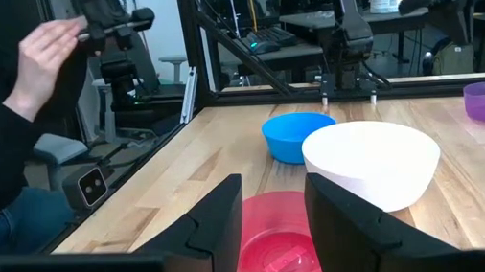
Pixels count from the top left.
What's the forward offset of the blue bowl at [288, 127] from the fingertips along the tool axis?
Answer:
Roughly 42.3 centimetres ahead of the tips.
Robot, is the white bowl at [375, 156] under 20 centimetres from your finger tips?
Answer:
No
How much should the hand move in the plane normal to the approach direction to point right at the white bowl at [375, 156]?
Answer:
Move 17.1 centimetres right and 13.0 centimetres down.
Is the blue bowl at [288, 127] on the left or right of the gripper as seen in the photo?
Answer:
Easy: right.
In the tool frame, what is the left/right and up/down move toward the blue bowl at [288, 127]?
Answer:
Move the gripper 6.2 centimetres right and 12.9 centimetres down.
